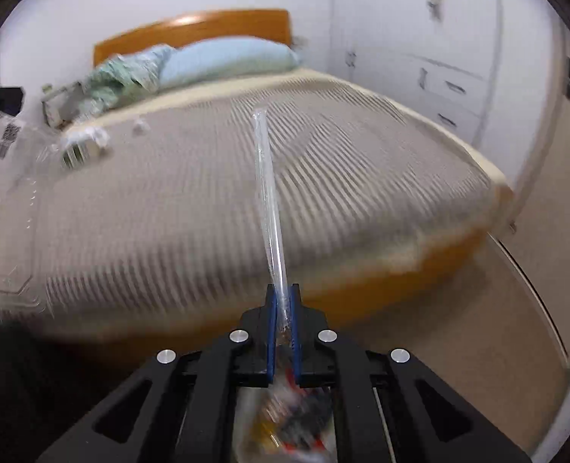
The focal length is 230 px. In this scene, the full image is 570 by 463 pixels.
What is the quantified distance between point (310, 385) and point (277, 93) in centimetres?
92.1

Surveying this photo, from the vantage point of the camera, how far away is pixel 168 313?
11.07 inches

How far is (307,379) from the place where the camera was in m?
0.064

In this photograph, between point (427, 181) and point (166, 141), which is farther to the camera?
point (166, 141)

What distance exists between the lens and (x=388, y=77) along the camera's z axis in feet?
4.086

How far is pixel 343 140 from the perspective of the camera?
1.497 ft

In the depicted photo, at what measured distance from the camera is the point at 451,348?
0.545 m

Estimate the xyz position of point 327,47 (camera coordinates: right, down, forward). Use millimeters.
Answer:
(424, -1821, 1760)

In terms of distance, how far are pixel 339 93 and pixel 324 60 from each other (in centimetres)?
162.4

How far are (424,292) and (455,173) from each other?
1.595 ft

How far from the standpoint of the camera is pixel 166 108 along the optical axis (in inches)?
28.81

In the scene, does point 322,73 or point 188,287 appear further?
point 322,73

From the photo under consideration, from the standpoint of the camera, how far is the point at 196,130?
1.659 feet

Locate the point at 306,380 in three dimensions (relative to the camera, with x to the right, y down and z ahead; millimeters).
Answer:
(7, 48, 64)

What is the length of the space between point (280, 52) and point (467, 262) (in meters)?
1.539

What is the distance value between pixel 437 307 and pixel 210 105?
105.5 centimetres

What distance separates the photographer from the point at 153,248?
0.245m

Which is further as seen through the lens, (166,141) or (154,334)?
(166,141)

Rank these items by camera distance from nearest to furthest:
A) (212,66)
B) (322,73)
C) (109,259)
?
(109,259) < (212,66) < (322,73)

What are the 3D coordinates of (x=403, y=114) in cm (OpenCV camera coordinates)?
(38.7, -38.2, 62.0)

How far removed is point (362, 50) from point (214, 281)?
198.9 centimetres

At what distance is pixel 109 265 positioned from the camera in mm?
226

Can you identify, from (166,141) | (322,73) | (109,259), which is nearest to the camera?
(109,259)
